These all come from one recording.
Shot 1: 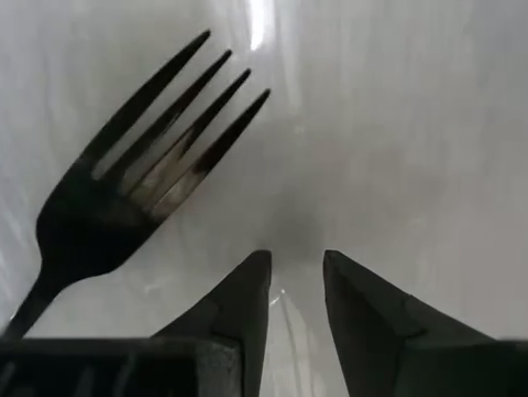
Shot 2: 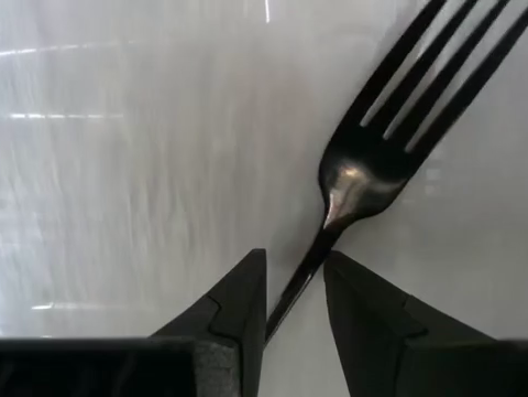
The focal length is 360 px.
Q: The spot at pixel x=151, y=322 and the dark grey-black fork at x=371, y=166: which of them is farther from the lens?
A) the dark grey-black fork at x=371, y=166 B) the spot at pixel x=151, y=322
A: B) the spot at pixel x=151, y=322
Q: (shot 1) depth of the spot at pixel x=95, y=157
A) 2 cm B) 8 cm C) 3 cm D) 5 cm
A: B) 8 cm
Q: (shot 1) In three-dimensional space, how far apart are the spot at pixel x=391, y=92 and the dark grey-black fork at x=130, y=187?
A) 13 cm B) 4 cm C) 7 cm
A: C) 7 cm
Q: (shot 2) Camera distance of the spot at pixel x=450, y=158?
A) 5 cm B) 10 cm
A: B) 10 cm
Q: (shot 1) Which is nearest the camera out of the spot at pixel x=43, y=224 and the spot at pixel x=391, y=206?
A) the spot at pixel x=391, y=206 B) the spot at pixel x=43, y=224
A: B) the spot at pixel x=43, y=224
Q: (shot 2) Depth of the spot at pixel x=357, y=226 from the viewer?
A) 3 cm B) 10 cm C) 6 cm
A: B) 10 cm
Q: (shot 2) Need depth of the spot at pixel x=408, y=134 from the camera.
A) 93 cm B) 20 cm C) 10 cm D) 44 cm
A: C) 10 cm
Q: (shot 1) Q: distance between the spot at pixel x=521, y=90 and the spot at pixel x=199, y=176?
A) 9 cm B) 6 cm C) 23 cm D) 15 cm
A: A) 9 cm
